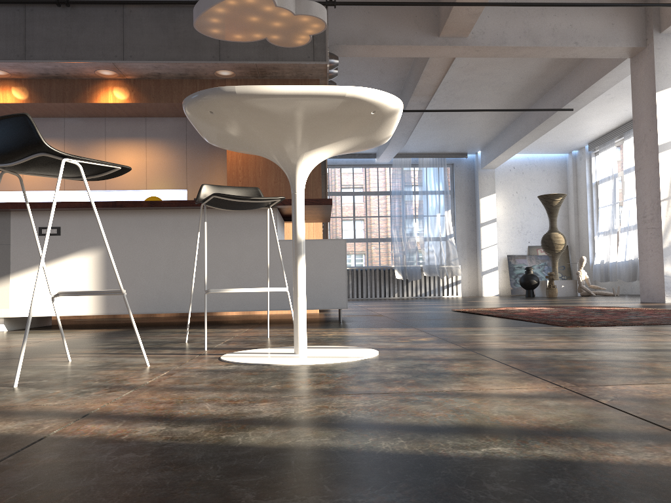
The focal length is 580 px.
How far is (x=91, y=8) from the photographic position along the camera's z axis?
6123mm

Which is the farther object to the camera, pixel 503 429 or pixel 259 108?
pixel 259 108

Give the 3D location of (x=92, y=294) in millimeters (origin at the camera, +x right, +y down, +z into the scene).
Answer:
(-974, 110, 2114)

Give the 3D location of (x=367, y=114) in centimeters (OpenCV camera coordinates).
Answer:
(3, -54, 209)

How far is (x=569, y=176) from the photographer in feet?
53.8

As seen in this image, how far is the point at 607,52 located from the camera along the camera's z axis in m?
7.78

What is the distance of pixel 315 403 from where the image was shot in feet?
4.29

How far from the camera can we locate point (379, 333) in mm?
3384

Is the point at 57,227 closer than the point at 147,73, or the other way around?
the point at 57,227

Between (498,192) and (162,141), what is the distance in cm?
1121

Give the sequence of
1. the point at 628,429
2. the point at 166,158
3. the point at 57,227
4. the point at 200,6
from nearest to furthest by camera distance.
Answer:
1. the point at 628,429
2. the point at 57,227
3. the point at 200,6
4. the point at 166,158

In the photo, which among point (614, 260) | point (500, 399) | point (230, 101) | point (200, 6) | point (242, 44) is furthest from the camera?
point (614, 260)

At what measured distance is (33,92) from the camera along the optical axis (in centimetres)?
653

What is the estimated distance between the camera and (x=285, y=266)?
4.53 metres

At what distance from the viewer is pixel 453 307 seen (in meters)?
7.47

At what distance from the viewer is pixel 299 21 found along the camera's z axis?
5.16 metres

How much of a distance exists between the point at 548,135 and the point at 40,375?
14205 mm

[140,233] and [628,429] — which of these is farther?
[140,233]

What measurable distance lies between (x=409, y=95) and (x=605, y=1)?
11.0 feet

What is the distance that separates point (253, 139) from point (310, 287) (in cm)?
242

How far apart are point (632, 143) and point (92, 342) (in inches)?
513

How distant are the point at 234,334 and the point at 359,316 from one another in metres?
2.24

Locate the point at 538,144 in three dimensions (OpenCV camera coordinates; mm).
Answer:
(4695, -3150, 15252)
